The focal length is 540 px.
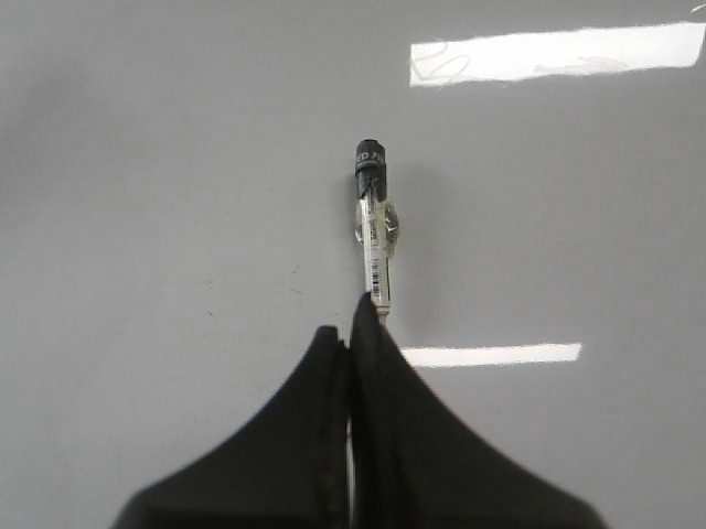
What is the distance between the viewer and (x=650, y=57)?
15.76 inches

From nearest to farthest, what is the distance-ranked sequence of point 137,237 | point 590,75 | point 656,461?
point 656,461 → point 137,237 → point 590,75

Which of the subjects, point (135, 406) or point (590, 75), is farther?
point (590, 75)

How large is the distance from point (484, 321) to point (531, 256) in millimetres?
55

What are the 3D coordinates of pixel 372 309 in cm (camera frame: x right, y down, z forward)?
(0.4, 1.6, 12.6)

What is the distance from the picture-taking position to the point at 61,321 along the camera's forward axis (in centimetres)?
35.8

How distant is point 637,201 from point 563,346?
0.375ft

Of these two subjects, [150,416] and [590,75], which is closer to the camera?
[150,416]

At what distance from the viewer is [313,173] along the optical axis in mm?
383

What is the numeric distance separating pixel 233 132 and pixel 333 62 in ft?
0.30

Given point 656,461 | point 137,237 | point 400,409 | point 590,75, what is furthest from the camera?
point 590,75

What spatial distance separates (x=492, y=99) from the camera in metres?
0.39

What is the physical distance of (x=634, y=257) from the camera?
361 mm

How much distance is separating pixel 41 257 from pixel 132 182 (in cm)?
7.8

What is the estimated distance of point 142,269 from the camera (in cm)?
36.7

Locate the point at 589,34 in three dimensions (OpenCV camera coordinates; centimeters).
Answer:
(17.6, -15.3, 40.6)

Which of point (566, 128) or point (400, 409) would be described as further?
point (566, 128)

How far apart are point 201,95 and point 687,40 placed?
1.188 ft

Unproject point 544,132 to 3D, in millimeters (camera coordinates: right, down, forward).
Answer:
(136, -76, 387)

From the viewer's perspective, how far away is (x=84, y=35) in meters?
0.41

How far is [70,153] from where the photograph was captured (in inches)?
15.33

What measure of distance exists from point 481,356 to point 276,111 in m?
0.22

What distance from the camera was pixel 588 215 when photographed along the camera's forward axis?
37.0 centimetres
